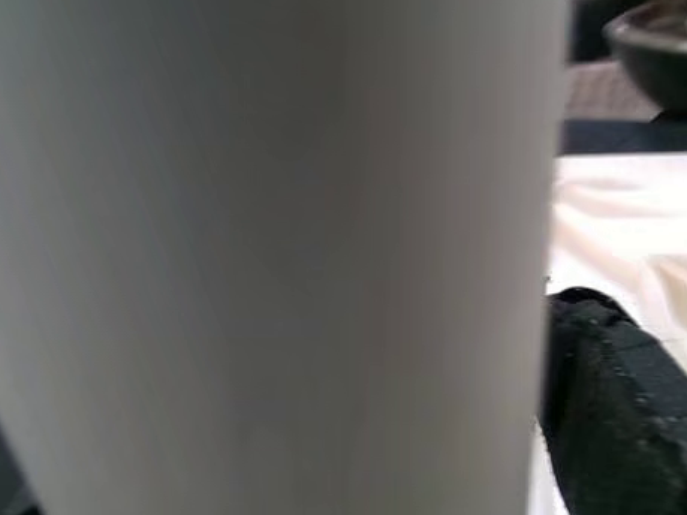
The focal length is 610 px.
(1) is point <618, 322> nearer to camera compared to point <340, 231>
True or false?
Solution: false
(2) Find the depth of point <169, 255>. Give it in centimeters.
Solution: 5.1 centimeters
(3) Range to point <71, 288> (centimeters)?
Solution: 5.4 centimeters
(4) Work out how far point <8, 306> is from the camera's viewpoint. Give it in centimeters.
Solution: 5.8 centimeters
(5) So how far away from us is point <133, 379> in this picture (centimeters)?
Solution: 5.8 centimeters
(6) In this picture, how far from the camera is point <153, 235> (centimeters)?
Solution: 5.0 centimeters
